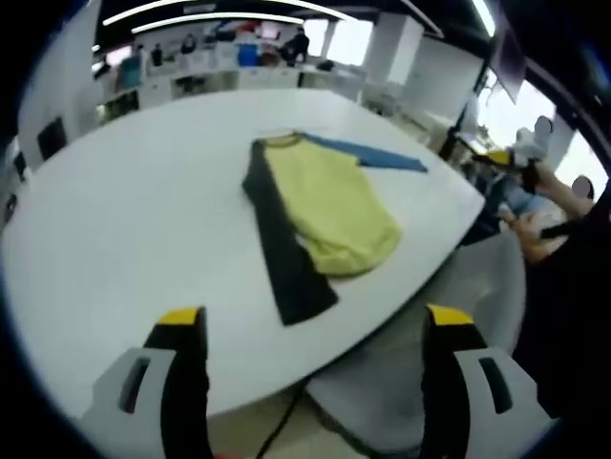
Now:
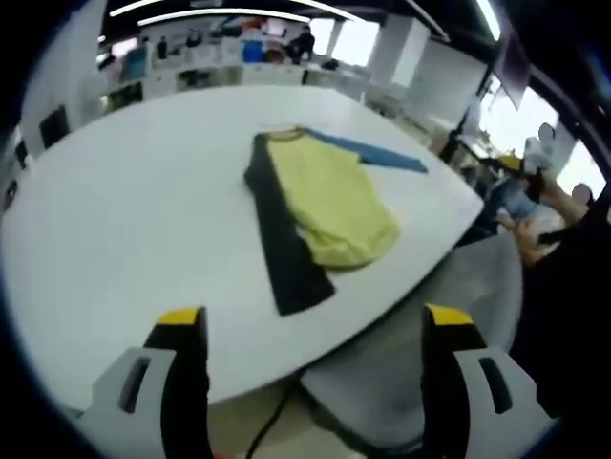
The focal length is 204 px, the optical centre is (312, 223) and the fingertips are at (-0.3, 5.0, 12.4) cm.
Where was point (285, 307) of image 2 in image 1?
[288, 317]
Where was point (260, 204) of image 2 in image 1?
[259, 213]
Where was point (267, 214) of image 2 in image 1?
[267, 223]
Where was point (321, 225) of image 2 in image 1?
[321, 233]
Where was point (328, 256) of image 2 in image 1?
[330, 265]
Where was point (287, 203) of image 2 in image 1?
[286, 211]
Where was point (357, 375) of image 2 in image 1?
[362, 382]
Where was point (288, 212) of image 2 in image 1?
[288, 221]
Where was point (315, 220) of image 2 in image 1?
[315, 228]
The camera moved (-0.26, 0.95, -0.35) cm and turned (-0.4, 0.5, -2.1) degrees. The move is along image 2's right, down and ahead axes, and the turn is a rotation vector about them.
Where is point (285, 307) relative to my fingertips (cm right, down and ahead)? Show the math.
Same point in image 1: (288, 317)
Lens distortion: small
With the camera's turn undone = (288, 317) rotated by (0.4, -0.5, 2.1) degrees = (283, 314)
Disparity in y = 314 - 307 = 7 px, too small to triangulate
Estimated depth ~ 24.3 cm
Right of the camera ~ -3.5 cm
Down from the camera ~ 10.8 cm
From the fingertips = (right, down, depth) - fingertips = (-3.5, 10.8, 24.3) - (-0.3, 5.0, 12.4) = (-3.2, 5.8, 11.9) cm
Between the fingers? no
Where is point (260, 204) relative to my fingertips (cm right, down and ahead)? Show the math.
Same point in image 1: (259, 213)
Lens distortion: small
With the camera's turn undone = (259, 213) rotated by (0.4, -0.5, 2.1) degrees = (258, 210)
Disparity in y = 210 - 204 = 6 px, too small to triangulate
Estimated depth ~ 33.6 cm
Right of the camera ~ -8.9 cm
Down from the camera ~ -3.3 cm
From the fingertips = (right, down, depth) - fingertips = (-8.9, -3.3, 33.6) - (-0.3, 5.0, 12.4) = (-8.6, -8.3, 21.2) cm
Between the fingers? no
